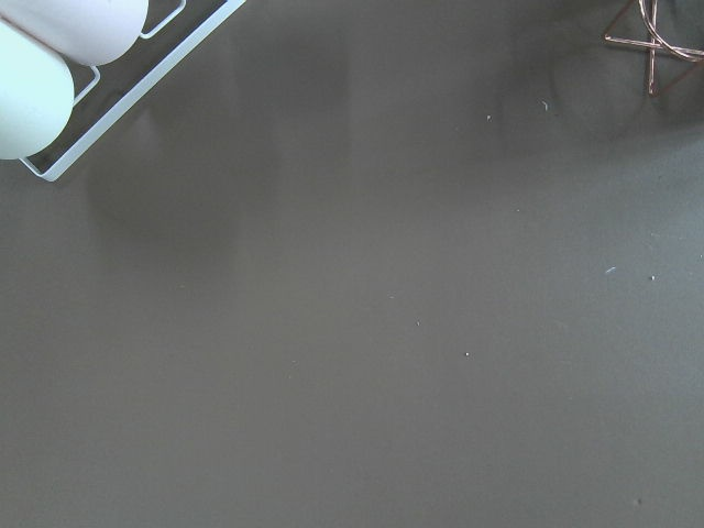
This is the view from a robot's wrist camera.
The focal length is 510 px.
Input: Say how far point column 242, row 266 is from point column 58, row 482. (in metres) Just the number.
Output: 0.199
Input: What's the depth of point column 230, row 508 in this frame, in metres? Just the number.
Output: 0.360
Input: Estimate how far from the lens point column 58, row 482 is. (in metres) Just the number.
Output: 0.360
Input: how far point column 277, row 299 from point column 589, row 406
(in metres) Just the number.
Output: 0.242
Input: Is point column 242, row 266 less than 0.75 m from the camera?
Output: yes
